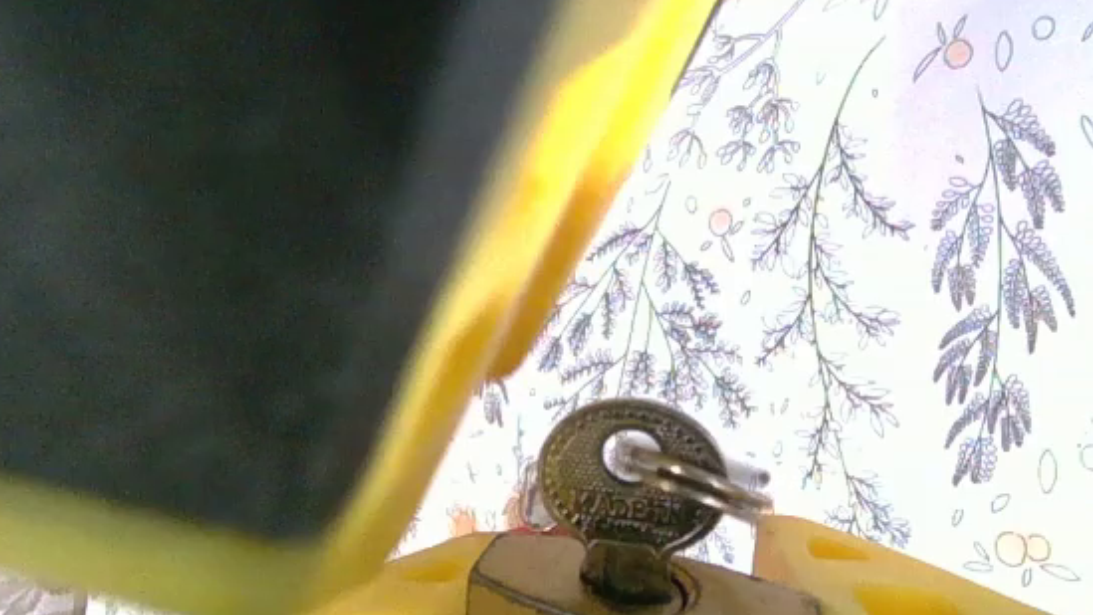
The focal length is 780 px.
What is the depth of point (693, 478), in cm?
7.3
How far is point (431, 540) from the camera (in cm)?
33.4
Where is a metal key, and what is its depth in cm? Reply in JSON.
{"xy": [632, 524], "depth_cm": 7.0}
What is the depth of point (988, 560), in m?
0.208
